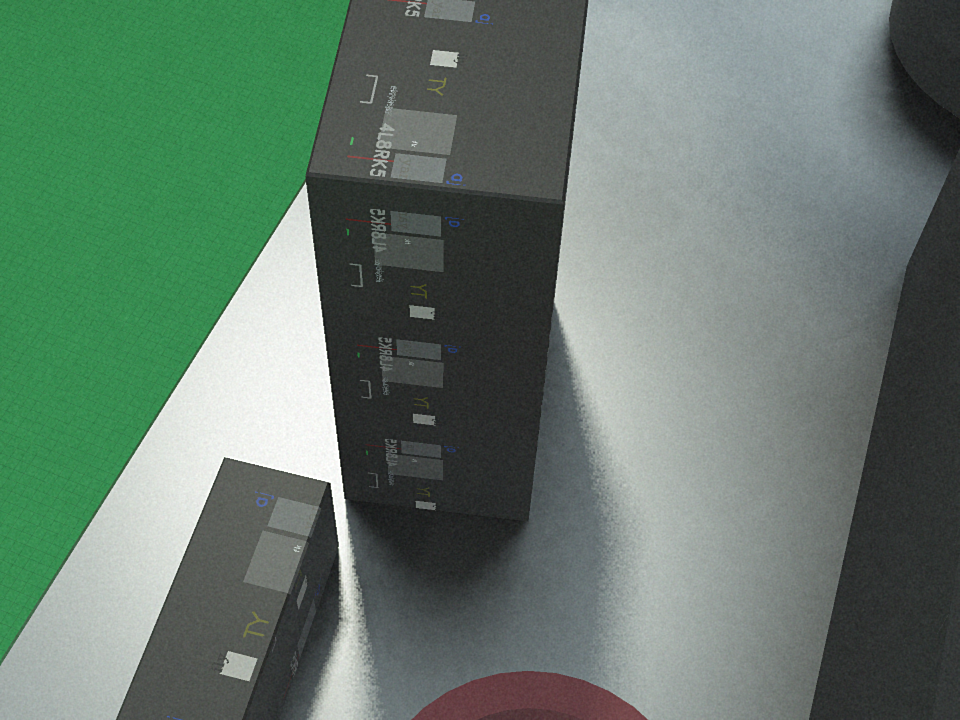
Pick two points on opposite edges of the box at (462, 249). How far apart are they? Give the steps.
True size ≈ 6.5 cm
Edges: (312, 232), (558, 260)
Size in the image = √((558 − 312)² + (260 − 232)²) = 248 px
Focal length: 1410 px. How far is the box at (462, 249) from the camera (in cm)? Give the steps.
Distance from the camera = focal length × true size / size in the image = 1410 × 6.5 / 248 = 37.0 cm
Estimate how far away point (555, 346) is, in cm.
53.3
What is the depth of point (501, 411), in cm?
43.3
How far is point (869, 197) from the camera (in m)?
0.58
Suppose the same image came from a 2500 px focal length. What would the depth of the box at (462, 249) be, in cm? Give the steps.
Distance from the camera = focal length × true size / size in the image = 2500 × 6.5 / 248 = 65.5 cm
